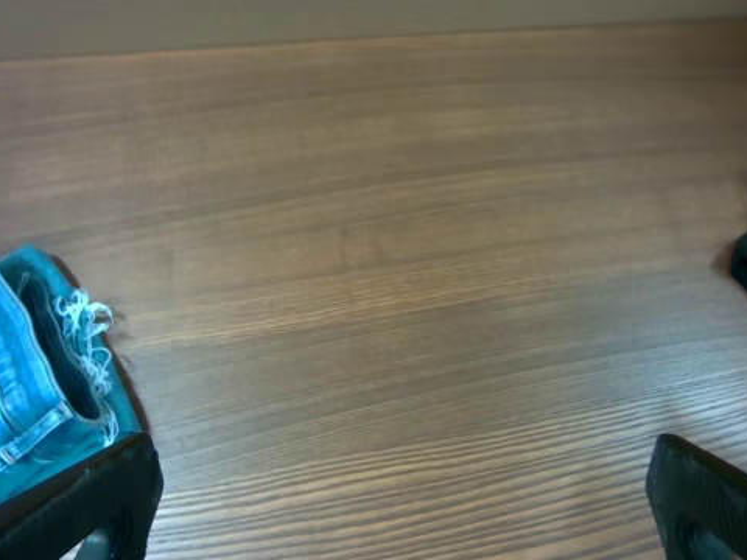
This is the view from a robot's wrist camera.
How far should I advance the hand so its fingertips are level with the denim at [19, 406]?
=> 20.3 centimetres
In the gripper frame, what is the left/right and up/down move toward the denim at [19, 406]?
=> 27.2 centimetres left, 16.0 centimetres down
